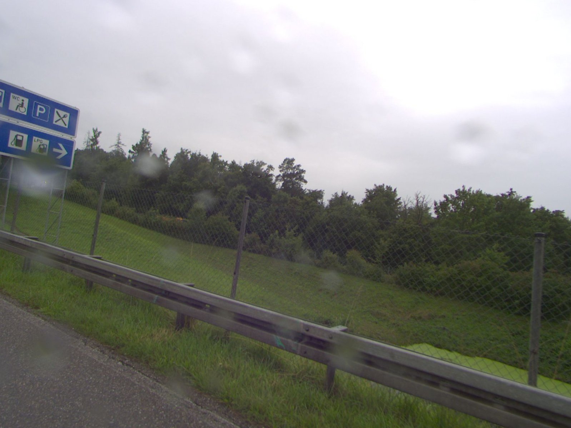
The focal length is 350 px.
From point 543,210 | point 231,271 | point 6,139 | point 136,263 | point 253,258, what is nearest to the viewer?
point 6,139

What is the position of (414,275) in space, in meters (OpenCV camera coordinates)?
(13.91, 6.47, 38.89)

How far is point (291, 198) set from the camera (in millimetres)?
72736

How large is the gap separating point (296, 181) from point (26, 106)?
219 ft

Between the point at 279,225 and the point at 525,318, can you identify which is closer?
the point at 525,318

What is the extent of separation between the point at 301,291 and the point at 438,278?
14260 millimetres

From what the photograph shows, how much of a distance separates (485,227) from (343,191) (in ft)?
82.7

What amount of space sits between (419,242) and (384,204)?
10041 mm

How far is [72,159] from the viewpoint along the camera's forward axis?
14.7 meters

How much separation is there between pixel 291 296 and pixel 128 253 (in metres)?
21.7

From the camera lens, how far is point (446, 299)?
36303mm

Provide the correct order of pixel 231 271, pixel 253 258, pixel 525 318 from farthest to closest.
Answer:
pixel 253 258
pixel 231 271
pixel 525 318

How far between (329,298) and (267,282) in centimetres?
745

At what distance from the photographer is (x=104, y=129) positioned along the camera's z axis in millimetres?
15282

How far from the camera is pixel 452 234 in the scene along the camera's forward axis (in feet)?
183

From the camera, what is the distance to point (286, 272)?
143 feet

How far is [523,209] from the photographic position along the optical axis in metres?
51.0

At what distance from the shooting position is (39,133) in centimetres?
1351

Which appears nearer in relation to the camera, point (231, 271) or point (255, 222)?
point (231, 271)

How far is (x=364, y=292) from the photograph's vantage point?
1517 inches

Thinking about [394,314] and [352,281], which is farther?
[352,281]

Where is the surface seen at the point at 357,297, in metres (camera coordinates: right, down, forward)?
(7.55, 8.62, 37.68)

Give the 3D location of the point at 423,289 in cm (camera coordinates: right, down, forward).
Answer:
(1468, 785, 3844)
